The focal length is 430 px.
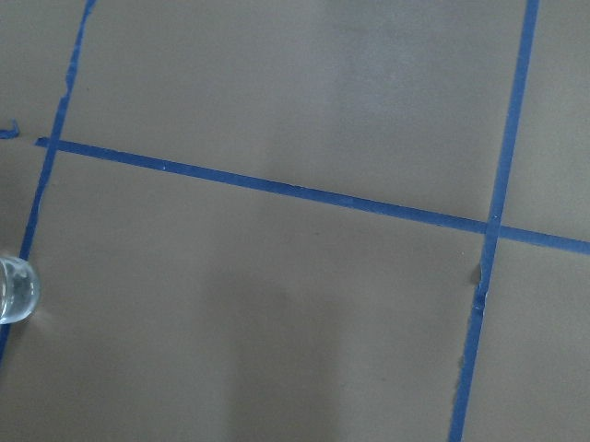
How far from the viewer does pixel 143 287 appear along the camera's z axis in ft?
1.305

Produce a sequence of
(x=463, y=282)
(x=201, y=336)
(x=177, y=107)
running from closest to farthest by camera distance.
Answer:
(x=463, y=282)
(x=201, y=336)
(x=177, y=107)

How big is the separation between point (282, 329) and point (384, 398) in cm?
10.1

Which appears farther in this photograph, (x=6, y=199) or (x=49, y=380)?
(x=6, y=199)

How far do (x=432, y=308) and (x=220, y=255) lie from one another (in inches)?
7.42

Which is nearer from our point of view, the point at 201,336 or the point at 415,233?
the point at 415,233

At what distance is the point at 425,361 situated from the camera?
0.345 meters

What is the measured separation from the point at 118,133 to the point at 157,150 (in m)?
0.047

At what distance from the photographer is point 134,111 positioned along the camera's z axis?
0.421m

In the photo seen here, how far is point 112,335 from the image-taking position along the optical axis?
0.398 meters

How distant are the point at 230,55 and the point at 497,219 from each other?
0.283m

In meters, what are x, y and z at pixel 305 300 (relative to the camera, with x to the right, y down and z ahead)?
(0.008, 0.070, 0.369)

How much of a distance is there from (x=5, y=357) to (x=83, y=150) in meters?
0.218

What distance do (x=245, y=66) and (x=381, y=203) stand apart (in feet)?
0.599

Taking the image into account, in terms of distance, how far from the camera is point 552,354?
0.328 metres

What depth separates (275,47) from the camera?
1.313 ft

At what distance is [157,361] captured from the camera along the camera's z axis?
387 millimetres

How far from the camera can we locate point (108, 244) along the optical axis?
0.410 metres

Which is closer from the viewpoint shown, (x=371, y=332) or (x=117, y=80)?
(x=371, y=332)

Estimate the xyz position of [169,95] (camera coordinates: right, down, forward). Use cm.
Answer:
(-12.4, -12.1, 41.6)

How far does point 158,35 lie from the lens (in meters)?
0.426

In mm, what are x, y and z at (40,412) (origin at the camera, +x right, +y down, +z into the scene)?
(-243, 183, 403)

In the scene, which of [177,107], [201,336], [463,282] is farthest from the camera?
[177,107]
